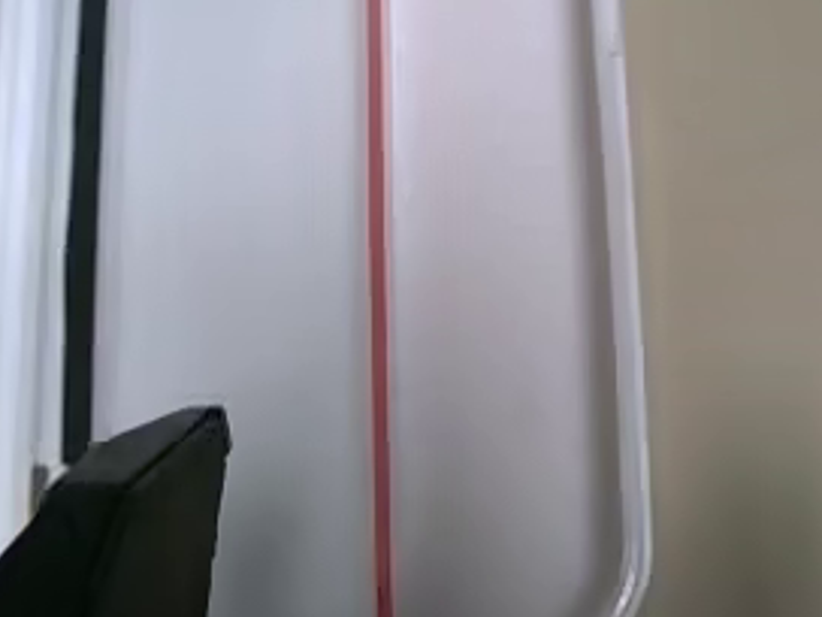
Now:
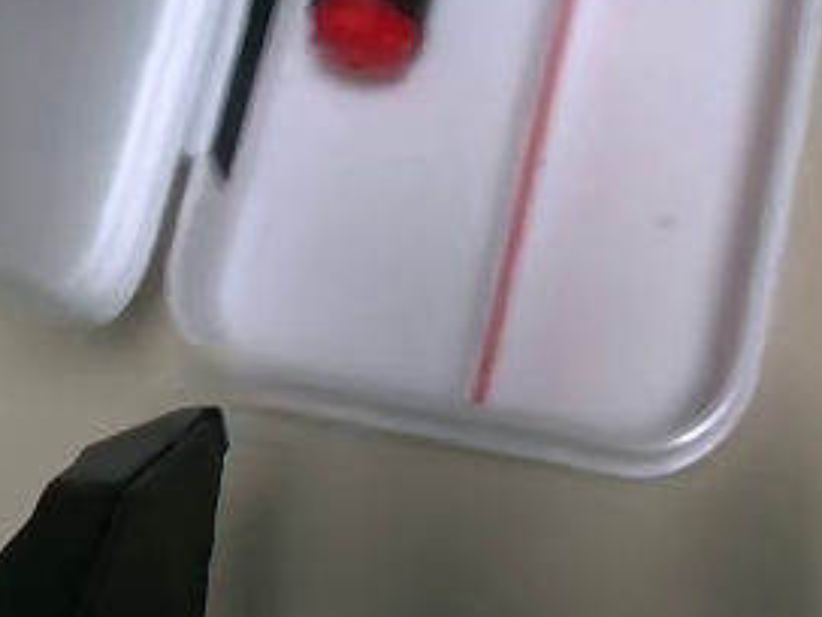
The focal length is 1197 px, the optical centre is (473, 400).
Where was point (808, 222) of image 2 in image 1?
[667, 376]
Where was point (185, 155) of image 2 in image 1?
[39, 466]
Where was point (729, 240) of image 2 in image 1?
[594, 417]
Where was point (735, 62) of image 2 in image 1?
[557, 233]
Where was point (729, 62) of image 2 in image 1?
[551, 234]
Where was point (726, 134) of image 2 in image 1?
[566, 309]
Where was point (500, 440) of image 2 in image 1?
out of view
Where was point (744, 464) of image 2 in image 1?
out of view
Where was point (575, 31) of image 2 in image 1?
[393, 238]
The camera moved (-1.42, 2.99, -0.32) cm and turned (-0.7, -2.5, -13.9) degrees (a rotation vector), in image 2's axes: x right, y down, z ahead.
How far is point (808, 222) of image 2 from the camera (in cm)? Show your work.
In image 1: (667, 376)
Lens distortion: small
Corrected for the turn = (667, 376) rotated by (0.7, 2.5, 13.9) degrees = (722, 415)
Parallax in y = 415 - 222 = 193 px
Pixels from centre = 415 - 400 = 15 px
Depth = (focal length · move down - pixels from centre · move ahead) / parallax = (1197 · 2.99 - 15 · (-0.32)) / 193 = (3579.03 - (-4.8)) / 193 = 3583.83 / 193 = 18.6 cm
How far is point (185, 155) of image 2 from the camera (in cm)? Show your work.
In image 1: (39, 466)
Lens distortion: small
Corrected for the turn = (39, 466) rotated by (0.7, 2.5, 13.9) degrees = (95, 352)
Parallax in y = 352 - 155 = 197 px
Pixels from centre = 352 - 400 = -48 px
Depth = (focal length · move down - pixels from centre · move ahead) / parallax = (1197 · 2.99 - (-48) · (-0.32)) / 197 = (3579.03 - 15.36) / 197 = 3563.67 / 197 = 18.1 cm
